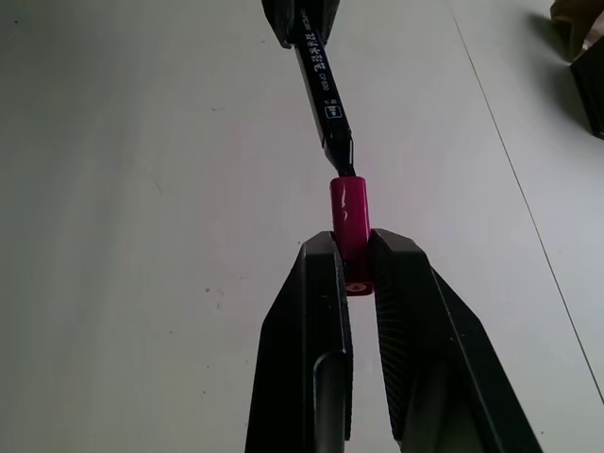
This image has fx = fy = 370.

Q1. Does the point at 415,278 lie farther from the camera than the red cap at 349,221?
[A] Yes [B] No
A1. B

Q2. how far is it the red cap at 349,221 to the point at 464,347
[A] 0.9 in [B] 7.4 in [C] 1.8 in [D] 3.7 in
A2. C

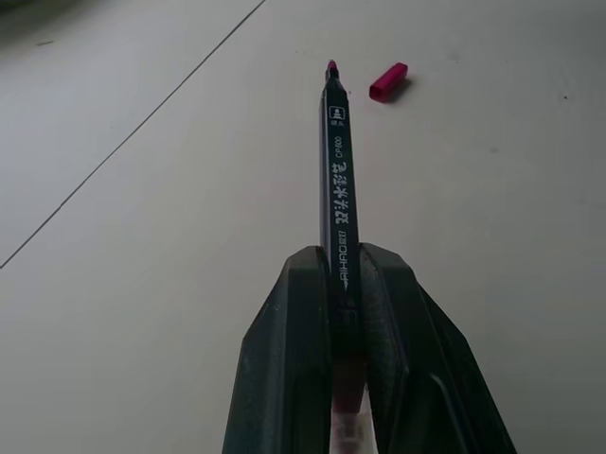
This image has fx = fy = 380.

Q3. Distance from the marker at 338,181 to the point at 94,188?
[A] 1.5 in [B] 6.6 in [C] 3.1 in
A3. B

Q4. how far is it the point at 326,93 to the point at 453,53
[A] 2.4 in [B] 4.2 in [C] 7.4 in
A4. C

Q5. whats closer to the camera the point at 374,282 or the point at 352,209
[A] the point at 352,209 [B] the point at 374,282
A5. B

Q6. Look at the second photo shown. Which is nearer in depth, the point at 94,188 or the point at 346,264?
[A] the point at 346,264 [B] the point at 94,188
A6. A

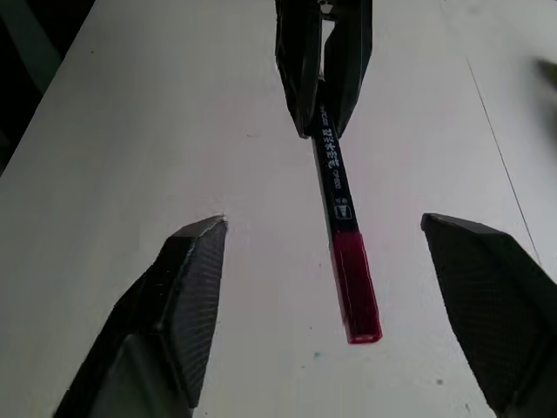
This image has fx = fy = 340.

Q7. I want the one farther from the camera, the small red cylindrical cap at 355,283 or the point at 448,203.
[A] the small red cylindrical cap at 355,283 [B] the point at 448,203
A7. B

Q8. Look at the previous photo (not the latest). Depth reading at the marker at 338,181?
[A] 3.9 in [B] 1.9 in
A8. A

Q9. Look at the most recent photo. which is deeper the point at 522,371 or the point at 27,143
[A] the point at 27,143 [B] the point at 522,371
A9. A

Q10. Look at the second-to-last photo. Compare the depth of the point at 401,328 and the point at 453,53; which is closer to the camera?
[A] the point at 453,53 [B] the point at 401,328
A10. B

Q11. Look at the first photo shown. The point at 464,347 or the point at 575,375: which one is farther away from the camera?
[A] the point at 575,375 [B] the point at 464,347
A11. A

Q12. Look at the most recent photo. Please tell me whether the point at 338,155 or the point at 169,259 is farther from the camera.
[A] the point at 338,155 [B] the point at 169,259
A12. A

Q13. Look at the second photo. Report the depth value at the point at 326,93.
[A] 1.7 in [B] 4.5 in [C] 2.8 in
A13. B

